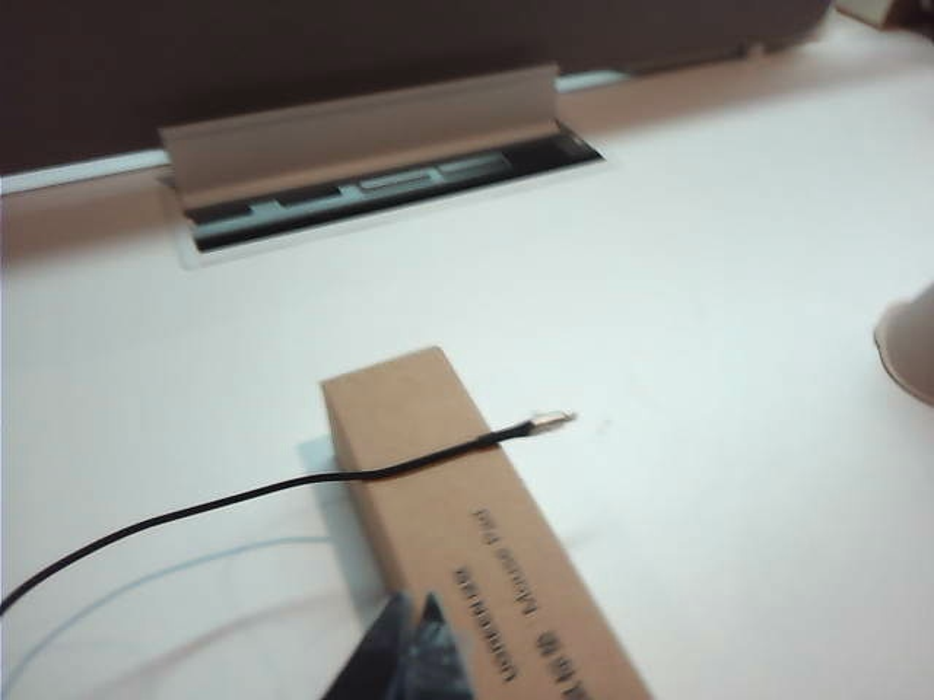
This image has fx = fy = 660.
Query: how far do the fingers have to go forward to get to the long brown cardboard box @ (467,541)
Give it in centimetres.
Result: 14.0 centimetres along the approach axis.
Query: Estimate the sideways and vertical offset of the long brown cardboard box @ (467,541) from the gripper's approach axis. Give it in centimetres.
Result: Shift 0.3 centimetres right and 12.5 centimetres down.
